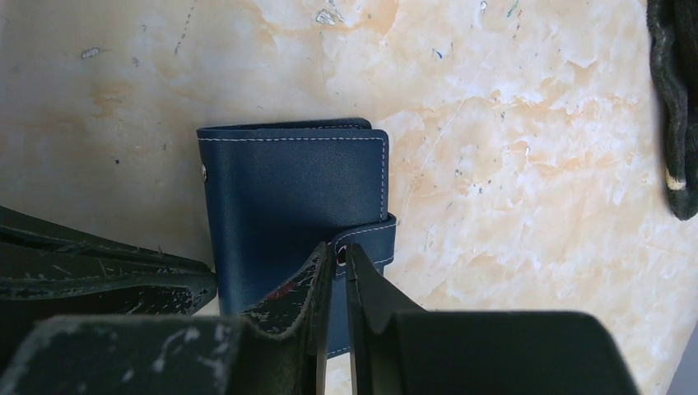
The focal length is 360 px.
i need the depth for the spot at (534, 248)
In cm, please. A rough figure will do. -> Relative to the camera, the spot at (534, 248) sits at a depth of 23 centimeters.
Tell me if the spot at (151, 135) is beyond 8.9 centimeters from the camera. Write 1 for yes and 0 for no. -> 1
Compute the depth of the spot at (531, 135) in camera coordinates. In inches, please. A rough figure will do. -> Seen from the camera, the spot at (531, 135) lies at a depth of 8 inches.
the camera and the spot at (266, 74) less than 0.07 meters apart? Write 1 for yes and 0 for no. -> 0
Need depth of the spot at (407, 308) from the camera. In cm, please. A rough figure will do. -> The depth of the spot at (407, 308) is 8 centimeters.
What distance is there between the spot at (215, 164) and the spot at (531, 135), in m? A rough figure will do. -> The straight-line distance between the spot at (215, 164) and the spot at (531, 135) is 0.18 meters.
